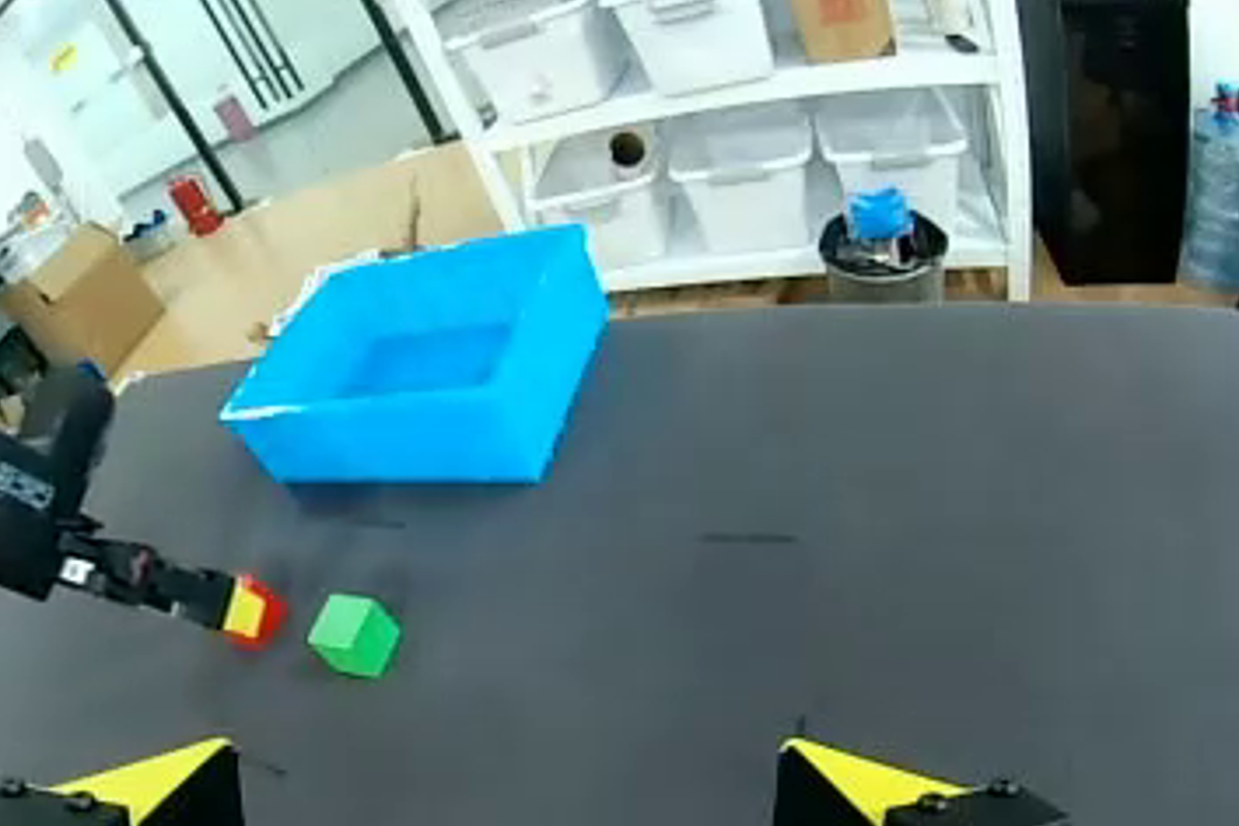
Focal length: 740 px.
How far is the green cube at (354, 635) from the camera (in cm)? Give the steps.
Physical span ≈ 4.5 cm
Endpoints: (315, 616), (393, 655)
Span in the image = sqrt((393 - 315)^2 + (655 - 616)^2) = 87 px
Distance from the camera = focal length * physical span / span in the image = 740 * 4.5 / 87 = 38.3 cm
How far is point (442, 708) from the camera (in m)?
0.337
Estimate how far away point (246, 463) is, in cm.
55.6
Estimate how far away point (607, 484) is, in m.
0.397
